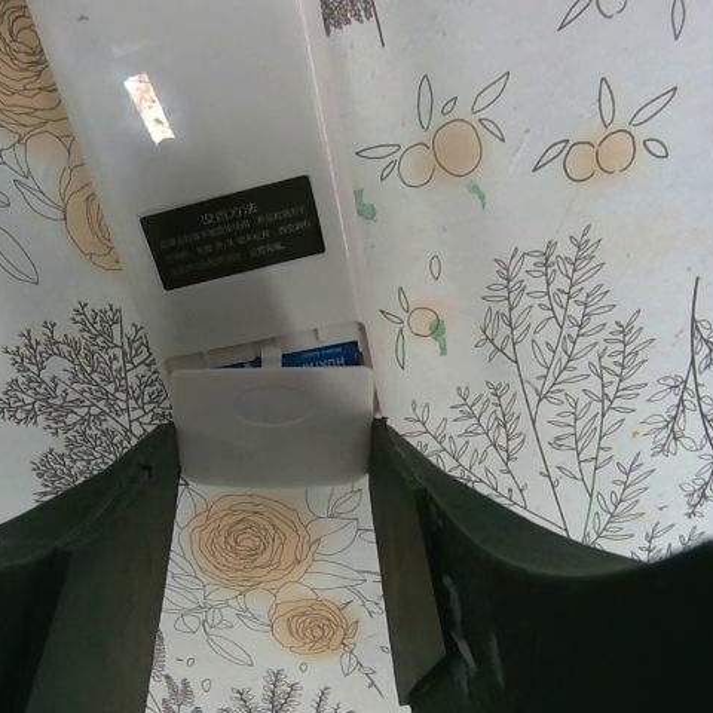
Measured at the fingertips, my distance to the black label located at (253, 229) is five centimetres.
